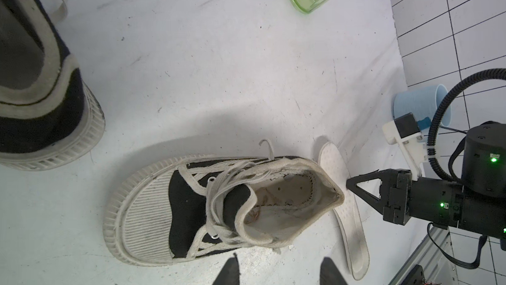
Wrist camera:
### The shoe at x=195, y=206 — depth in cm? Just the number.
20.0

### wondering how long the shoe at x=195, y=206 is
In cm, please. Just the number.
23.0

